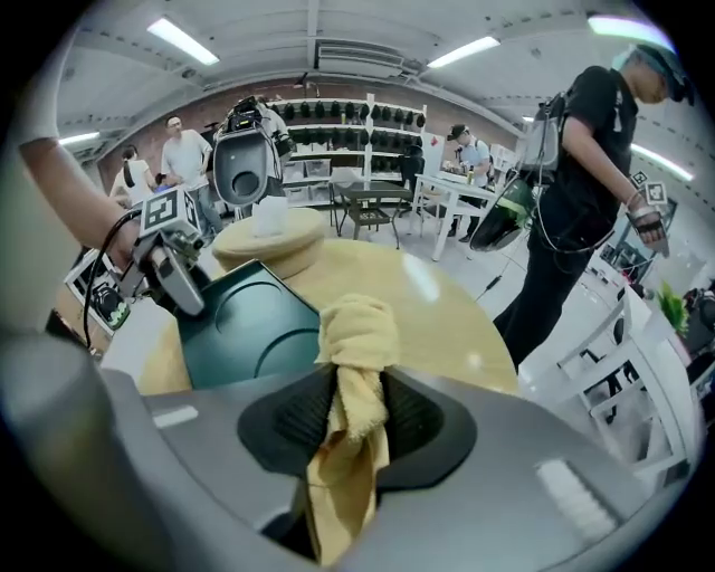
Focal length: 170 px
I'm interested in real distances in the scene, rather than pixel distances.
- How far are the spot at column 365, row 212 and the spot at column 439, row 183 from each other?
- Approximately 0.88 m
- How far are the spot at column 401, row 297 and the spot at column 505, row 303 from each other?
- Approximately 1.69 m
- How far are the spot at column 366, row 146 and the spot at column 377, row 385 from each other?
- Approximately 3.41 m
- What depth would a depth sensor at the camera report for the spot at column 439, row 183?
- Approximately 1.48 m
